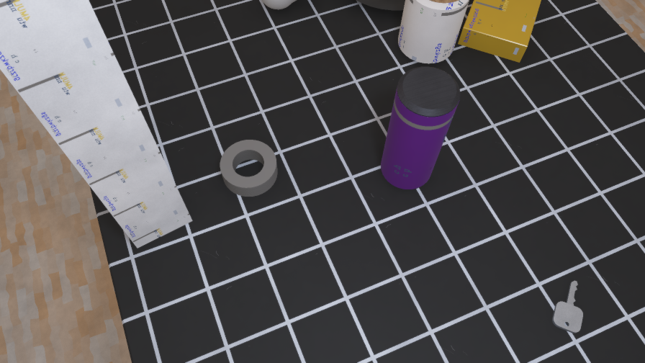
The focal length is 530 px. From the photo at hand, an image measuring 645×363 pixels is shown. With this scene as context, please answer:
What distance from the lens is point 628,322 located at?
48.3cm

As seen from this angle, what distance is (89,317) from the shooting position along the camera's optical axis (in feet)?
4.421

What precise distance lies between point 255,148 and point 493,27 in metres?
0.317

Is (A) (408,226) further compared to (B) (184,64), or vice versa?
(B) (184,64)

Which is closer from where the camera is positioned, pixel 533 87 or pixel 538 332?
pixel 538 332

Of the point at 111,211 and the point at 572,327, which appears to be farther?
the point at 572,327

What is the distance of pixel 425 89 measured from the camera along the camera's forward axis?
44.1 centimetres

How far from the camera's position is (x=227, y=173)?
0.531 meters

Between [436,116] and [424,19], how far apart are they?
18.2 cm

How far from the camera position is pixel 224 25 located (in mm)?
657

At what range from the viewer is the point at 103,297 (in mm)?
1373

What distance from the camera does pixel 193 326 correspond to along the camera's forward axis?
47.6 cm

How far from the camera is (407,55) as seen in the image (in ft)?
2.058

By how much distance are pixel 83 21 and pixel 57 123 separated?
0.258 ft

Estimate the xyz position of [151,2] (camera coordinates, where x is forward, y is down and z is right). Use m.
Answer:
(0.675, -0.227, -0.217)

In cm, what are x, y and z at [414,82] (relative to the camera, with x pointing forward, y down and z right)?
(44.5, -8.3, 7.7)

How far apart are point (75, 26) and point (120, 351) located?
1.191 meters

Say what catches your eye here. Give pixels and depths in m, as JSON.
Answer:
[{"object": "can", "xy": [418, 126], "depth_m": 0.447}, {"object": "key", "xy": [568, 312], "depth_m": 0.483}]
